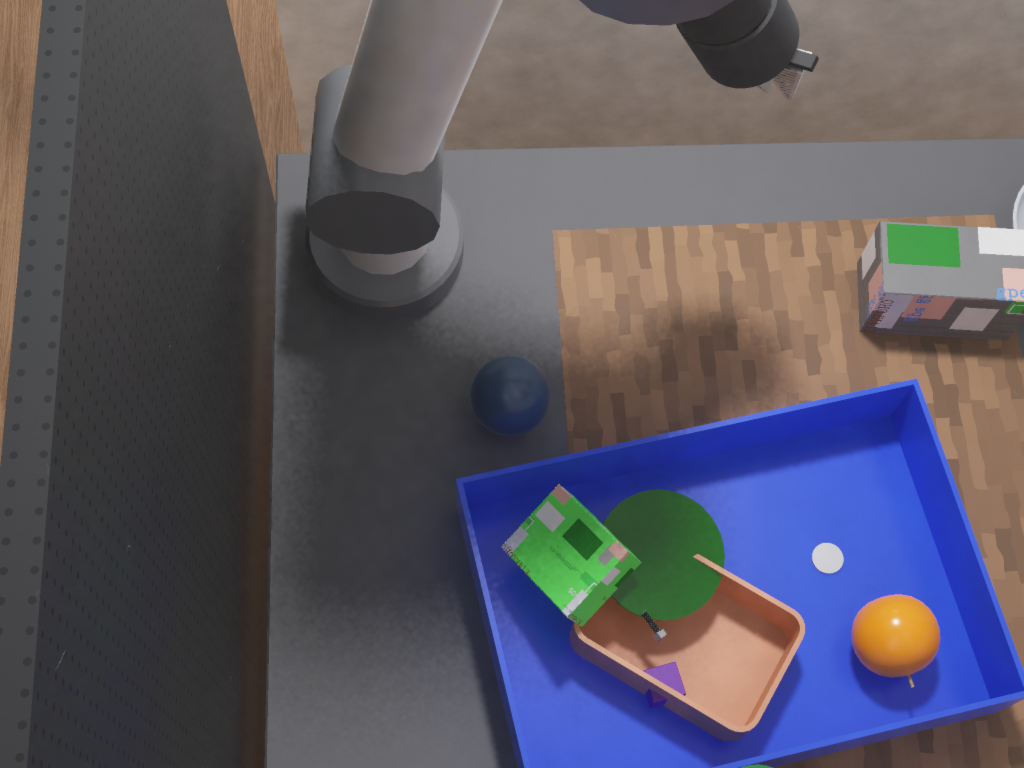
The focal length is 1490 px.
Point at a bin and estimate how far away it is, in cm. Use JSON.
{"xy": [706, 651], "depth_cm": 117.9}
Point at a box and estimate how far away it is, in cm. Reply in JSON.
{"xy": [942, 281], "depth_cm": 122.5}
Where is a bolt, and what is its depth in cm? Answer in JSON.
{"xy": [654, 626], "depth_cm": 113.7}
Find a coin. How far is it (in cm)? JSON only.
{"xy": [827, 558], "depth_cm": 121.2}
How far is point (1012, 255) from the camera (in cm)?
123.6
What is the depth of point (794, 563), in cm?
121.1
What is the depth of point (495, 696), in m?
1.168
